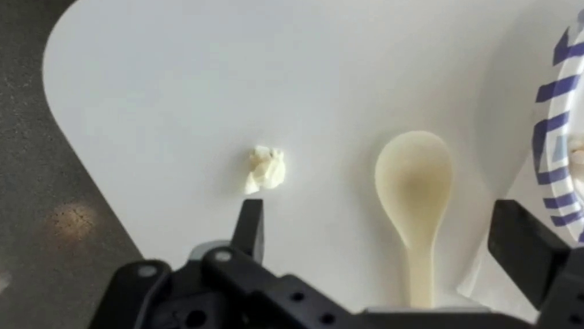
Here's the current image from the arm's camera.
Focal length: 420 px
lens-to-oval-headed cream spoon at x=415, y=187 distance (inches) = 8
the spot at x=38, y=172 or the blue-patterned white paper bowl at x=558, y=127 nearer camera = blue-patterned white paper bowl at x=558, y=127
measured depth of the spot at x=311, y=299 (inches) = 4
